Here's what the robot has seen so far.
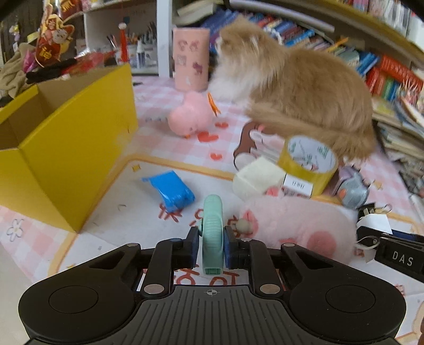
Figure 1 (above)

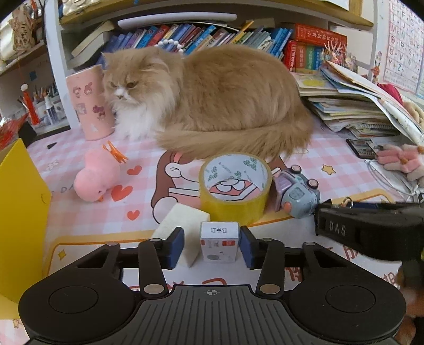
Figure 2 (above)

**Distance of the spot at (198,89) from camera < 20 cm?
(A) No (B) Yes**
(A) No

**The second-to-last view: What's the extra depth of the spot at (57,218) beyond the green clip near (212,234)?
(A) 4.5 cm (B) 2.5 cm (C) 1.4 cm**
(B) 2.5 cm

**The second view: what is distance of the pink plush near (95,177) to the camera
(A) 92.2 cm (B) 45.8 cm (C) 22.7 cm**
(C) 22.7 cm

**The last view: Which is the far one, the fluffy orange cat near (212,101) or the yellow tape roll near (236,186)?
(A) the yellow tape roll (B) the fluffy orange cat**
(B) the fluffy orange cat

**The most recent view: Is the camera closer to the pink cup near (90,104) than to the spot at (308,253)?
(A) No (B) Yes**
(A) No

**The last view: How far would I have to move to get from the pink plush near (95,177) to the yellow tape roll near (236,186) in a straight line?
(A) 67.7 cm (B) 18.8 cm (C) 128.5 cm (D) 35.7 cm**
(B) 18.8 cm

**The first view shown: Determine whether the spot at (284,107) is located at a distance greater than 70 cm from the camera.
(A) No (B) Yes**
(A) No

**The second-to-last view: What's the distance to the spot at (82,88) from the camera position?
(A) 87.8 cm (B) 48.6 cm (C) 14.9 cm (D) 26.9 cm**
(D) 26.9 cm

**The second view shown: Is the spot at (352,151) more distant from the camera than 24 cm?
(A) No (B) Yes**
(B) Yes

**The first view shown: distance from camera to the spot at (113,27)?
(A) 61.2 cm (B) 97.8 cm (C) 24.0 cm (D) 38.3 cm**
(A) 61.2 cm

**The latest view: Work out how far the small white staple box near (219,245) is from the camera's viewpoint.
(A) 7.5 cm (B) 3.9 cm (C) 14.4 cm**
(C) 14.4 cm

